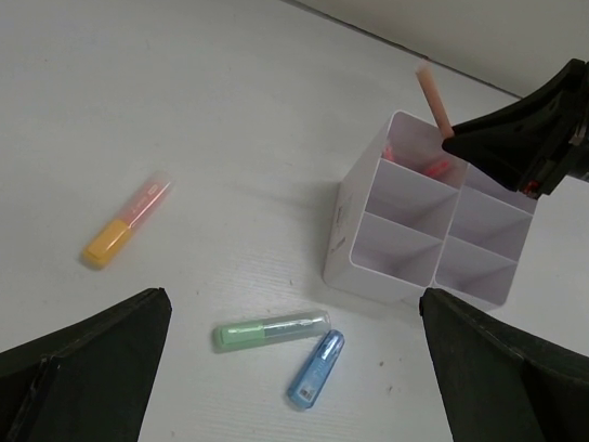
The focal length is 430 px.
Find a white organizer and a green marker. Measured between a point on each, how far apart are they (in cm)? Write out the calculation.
White organizer: pixel (410, 233), depth: about 42.5 cm
Green marker: pixel (239, 336), depth: about 39.7 cm
Difference across the image: about 19.3 cm
Depth difference = 42.5 - 39.7 = 2.8 cm
Straight-line distance = sqrt(difference across the image^2 + depth difference^2) = sqrt(19.3^2 + 2.8^2) = 19.5 cm
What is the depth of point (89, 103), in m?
0.443
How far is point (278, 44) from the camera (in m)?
0.569
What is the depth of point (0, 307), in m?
0.351
